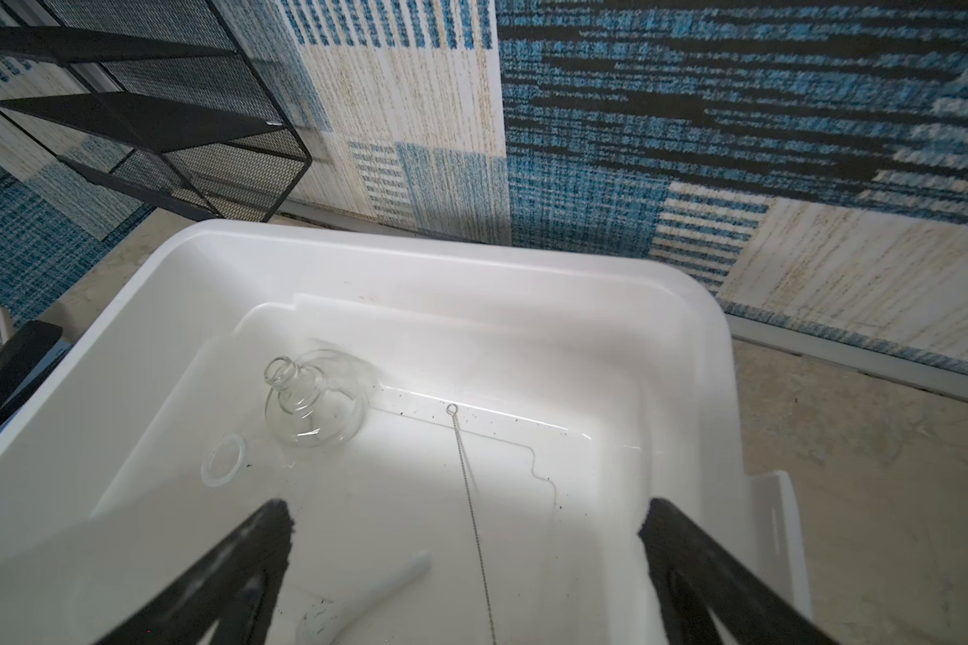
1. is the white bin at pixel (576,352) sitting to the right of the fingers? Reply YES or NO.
YES.
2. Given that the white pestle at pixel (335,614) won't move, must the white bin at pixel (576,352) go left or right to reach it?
Left.
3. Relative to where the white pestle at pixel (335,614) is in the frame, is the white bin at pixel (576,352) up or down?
Up.
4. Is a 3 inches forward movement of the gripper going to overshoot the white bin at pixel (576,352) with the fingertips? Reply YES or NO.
NO.
